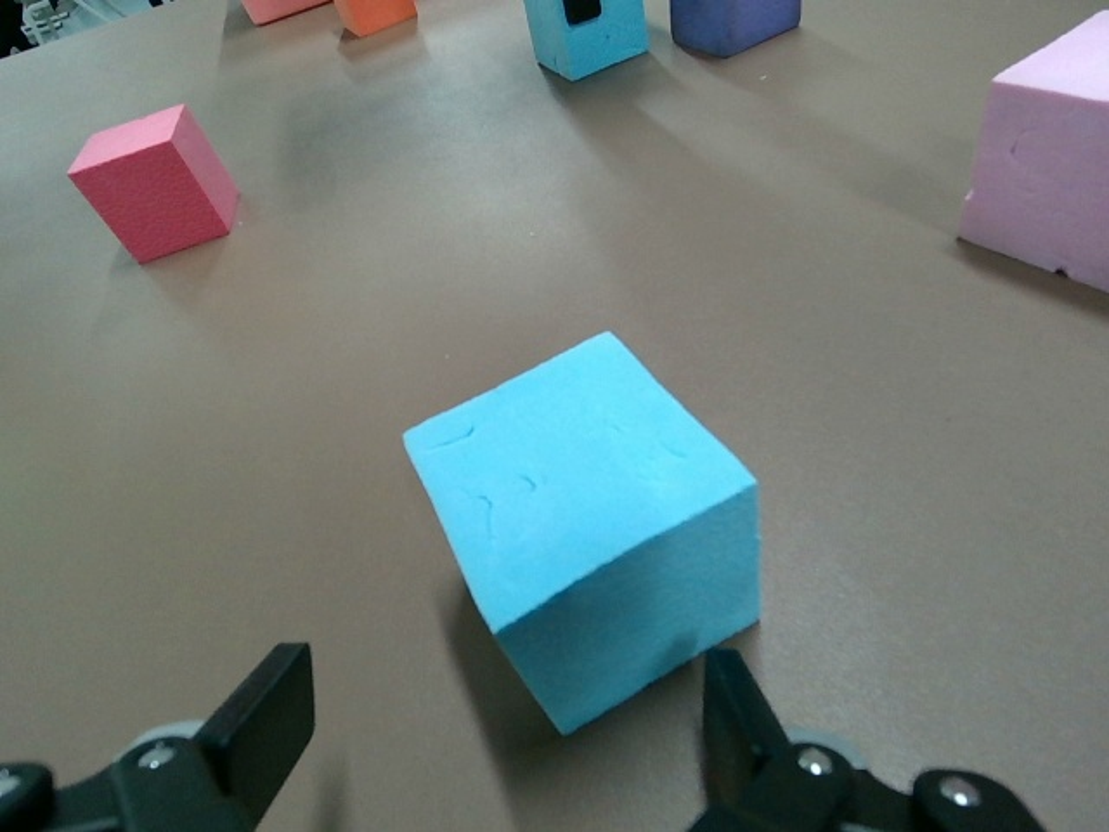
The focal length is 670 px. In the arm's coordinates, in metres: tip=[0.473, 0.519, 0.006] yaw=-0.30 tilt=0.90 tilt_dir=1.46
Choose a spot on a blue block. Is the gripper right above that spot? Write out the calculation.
Blue block: at (718, 26)
Going straight down, the gripper lands at: (514, 662)
Offset right in the image ≈ 0.119 m
Offset up in the image ≈ 0.395 m
Image right, in the arm's axes = (cos(yaw), sin(yaw)) = (cos(-0.30), sin(-0.30)) = (0.955, -0.296)
Image up, in the arm's axes = (-sin(yaw), cos(yaw)) = (0.296, 0.955)
Move = offset right × image right + offset up × image up = 0.119 × (0.955, -0.296) + 0.395 × (0.296, 0.955) = (0.231, 0.342) m
Target = tip + move = (0.473, 0.519) + (0.231, 0.342) = (0.704, 0.861) m
Length of the move = √(0.231² + 0.342²) = 0.413 m
Lined up (within 0.02 m)? 0.413 ≥ 0.02, so no
